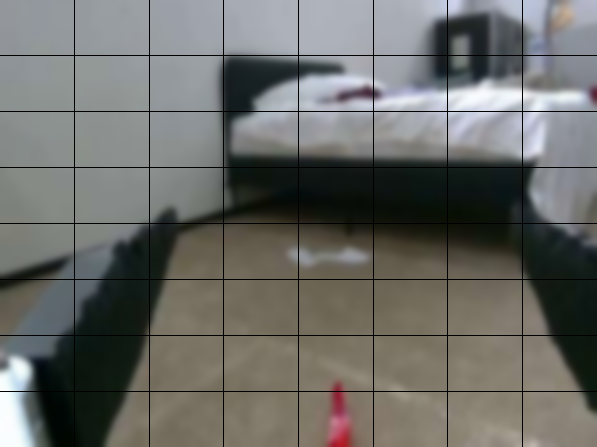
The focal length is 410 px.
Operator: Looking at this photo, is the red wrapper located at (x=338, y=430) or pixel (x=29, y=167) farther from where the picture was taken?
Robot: Pixel (x=29, y=167).
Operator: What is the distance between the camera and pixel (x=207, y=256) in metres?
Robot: 2.14 meters.
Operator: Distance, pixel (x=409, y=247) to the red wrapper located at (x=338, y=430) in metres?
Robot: 1.25 meters.
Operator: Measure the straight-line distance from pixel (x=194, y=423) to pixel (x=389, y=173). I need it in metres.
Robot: 1.40 meters.
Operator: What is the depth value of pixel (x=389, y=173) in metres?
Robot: 2.04 meters.
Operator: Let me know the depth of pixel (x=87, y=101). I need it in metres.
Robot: 2.16 meters.
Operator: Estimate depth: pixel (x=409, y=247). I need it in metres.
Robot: 1.99 meters.
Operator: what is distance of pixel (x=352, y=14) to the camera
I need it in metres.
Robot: 3.80 meters.
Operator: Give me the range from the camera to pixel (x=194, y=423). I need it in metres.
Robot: 0.97 meters.
